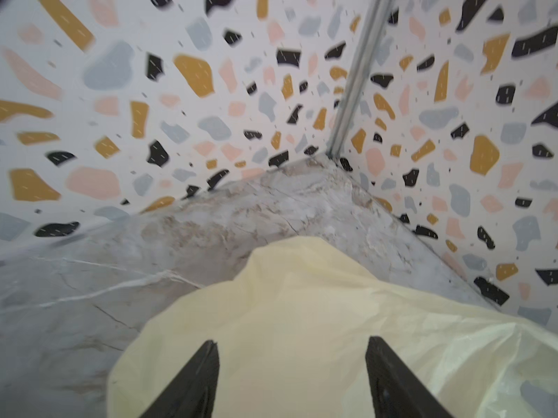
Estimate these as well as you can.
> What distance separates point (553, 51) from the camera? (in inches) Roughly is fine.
11 in.
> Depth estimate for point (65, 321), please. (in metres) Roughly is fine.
It's 0.29 m away.
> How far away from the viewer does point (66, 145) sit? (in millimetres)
Maybe 307 mm.
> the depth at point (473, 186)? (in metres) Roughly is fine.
It's about 0.40 m away.
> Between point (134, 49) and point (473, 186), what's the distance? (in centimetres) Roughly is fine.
My estimate is 55 cm.
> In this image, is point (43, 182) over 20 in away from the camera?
no
